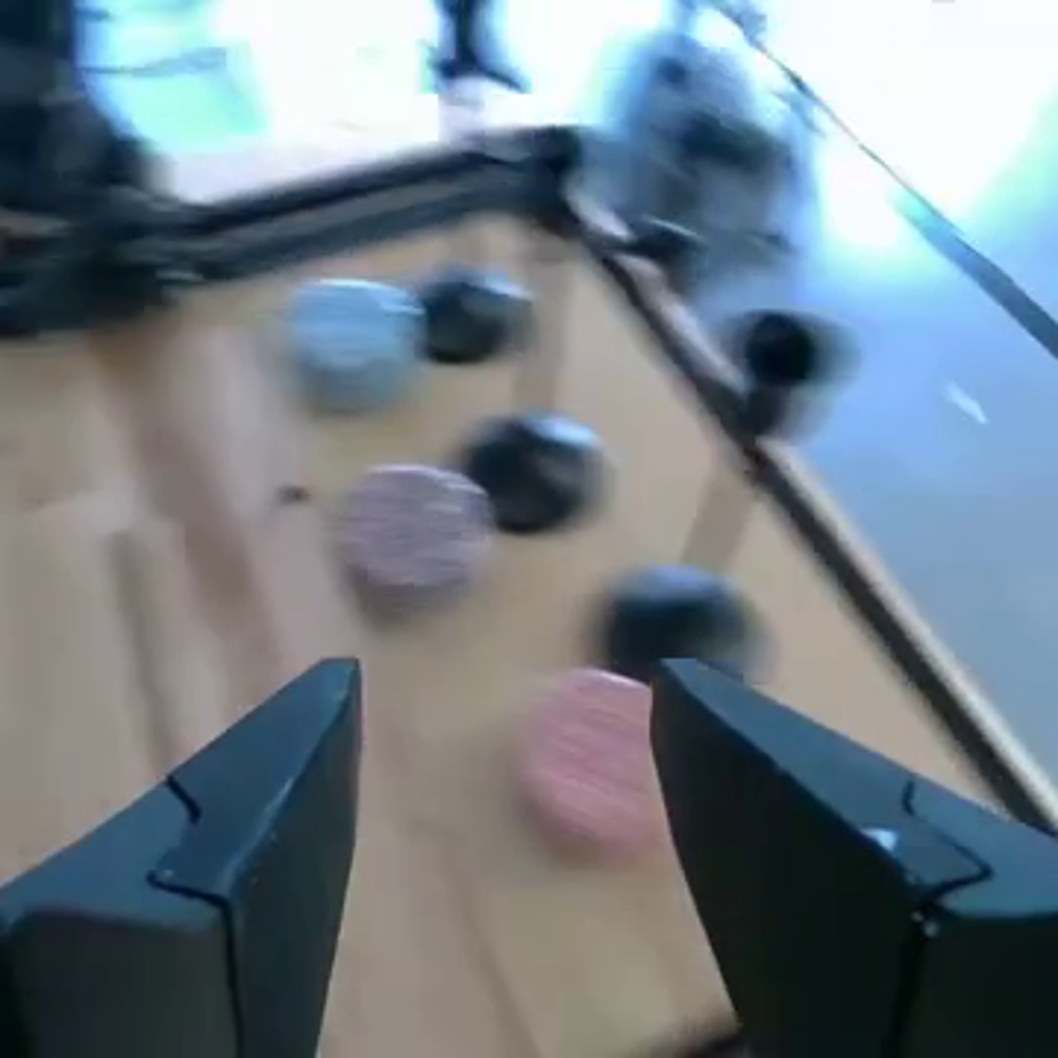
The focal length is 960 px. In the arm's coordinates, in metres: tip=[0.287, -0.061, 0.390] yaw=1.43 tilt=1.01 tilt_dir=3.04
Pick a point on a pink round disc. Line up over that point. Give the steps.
Pink round disc: pixel (586, 765)
Going straight down, the gripper lands: below the image
Gap right in the image ~ 0.046 m
Gap up in the image ~ 0.148 m
Image right, in the arm's axes = (cos(yaw), sin(yaw)) = (cos(1.43), sin(1.43)) = (0.140, 0.990)
Image up, in the arm's axes = (-sin(yaw), cos(yaw)) = (-0.990, 0.140)
Move = gap right * image right + gap up * image up = 0.046 * (0.140, 0.990) + 0.148 * (-0.990, 0.140) = (-0.140, 0.066) m
Target = tip + move = (0.287, -0.061) + (-0.140, 0.066) = (0.147, 0.005) m
Distance to move = sqrt((-0.140)**2 + 0.066**2) = 0.155 m
Lined up before moving (within 0.02 m)? 0.155 >= 0.02, so no
